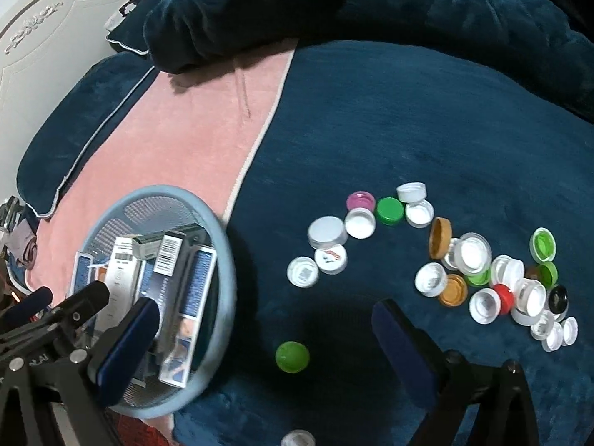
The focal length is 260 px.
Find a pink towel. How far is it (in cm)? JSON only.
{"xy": [195, 131], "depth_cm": 39.5}
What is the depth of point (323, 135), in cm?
32.0
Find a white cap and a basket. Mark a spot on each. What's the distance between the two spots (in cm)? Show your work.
White cap: pixel (332, 261), depth ~ 23.7 cm
Basket: pixel (156, 208), depth ~ 27.1 cm
Difference across the image ~ 19.6 cm
Depth difference = 27.1 - 23.7 = 3.4 cm
Straight-line distance = sqrt(difference across the image**2 + depth difference**2) = sqrt(19.6**2 + 3.4**2) = 19.9 cm
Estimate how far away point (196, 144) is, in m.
0.384
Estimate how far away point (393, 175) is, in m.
0.262
